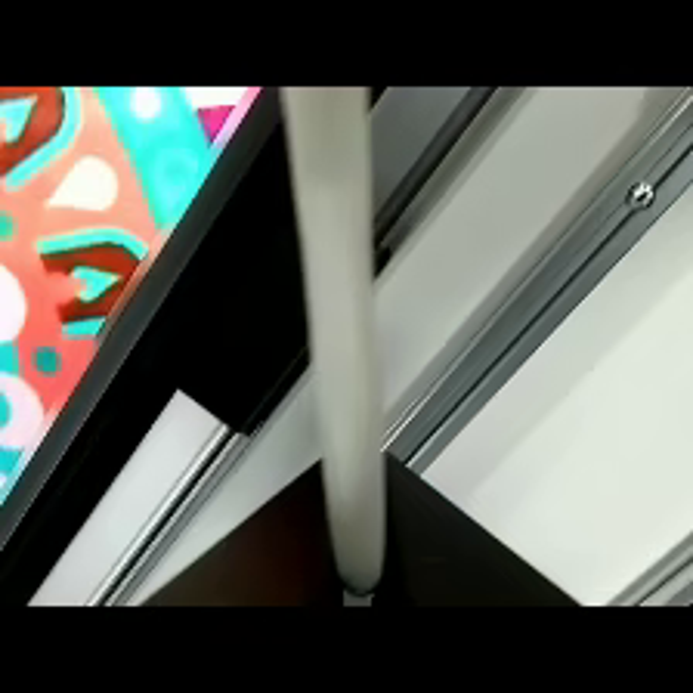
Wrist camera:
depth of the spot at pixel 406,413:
293 mm
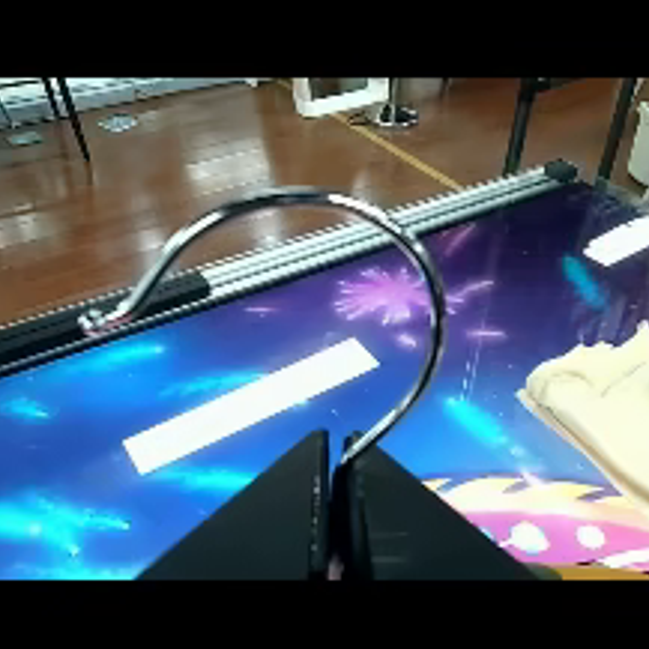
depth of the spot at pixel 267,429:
698 mm
